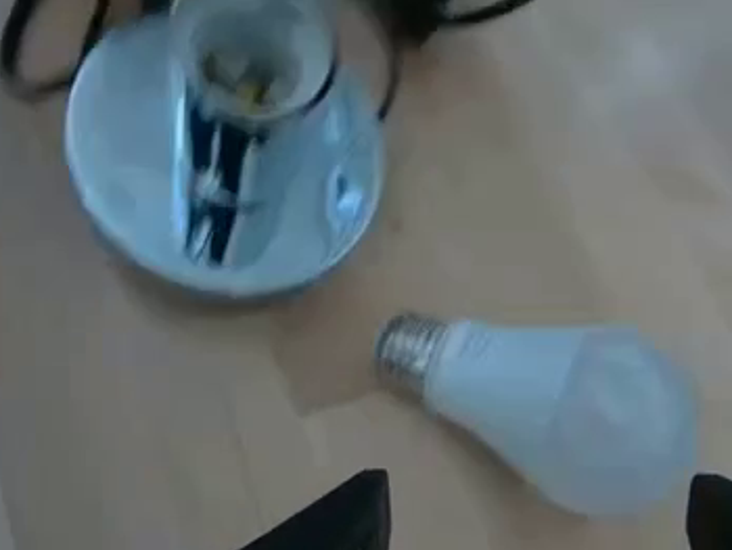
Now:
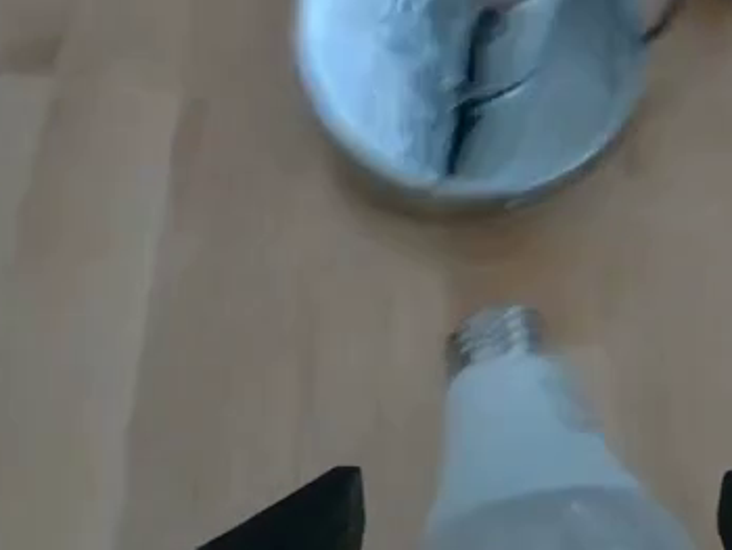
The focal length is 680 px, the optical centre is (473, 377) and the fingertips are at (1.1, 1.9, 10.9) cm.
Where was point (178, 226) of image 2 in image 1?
out of view
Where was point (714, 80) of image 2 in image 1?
[438, 135]
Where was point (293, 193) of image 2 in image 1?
[99, 314]
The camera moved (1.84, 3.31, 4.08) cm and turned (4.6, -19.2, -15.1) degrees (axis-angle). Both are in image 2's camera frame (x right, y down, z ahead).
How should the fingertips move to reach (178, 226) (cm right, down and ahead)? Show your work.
Match in image 1: out of view, so can't triangulate
Estimated depth ≈ 19.8 cm
Right of the camera = (x - centre x) × depth / focal length = (178 - 473) × 19.8 / 680 = -8.6 cm
Down from the camera = (y - centre y) × depth / focal length = (226 - 377) × 19.8 / 680 = -4.4 cm
Offset = (right, down, depth) - fingertips = (-8.6, -4.4, 19.8) - (1.1, 1.9, 10.9) = (-9.7, -6.3, 8.9) cm
Between the fingers? no
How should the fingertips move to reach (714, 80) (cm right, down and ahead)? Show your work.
Match in image 1: (438, 135)
Lens distortion: small
Corrected for the turn = (438, 135) rotated by (-4.6, 19.2, 15.1) degrees = (727, 213)
Disparity in y = 213 - 80 = 133 px
Pixels from centre = 213 - 377 = -164 px
Depth = (focal length × move down - pixels from centre × move ahead) / disparity = (680 × 3.31 - (-164) × 4.08) / 133 = (2250.8 - (-669.12)) / 133 = 2919.92 / 133 = 22.0 cm
Right of the camera = (x - centre x) × depth / focal length = (714 - 473) × 22.0 / 680 = 7.8 cm
Down from the camera = (y - centre y) × depth / focal length = (80 - 377) × 22.0 / 680 = -9.6 cm
Offset = (right, down, depth) - fingertips = (7.8, -9.6, 22.0) - (1.1, 1.9, 10.9) = (6.7, -11.5, 11.1) cm
Between the fingers? no
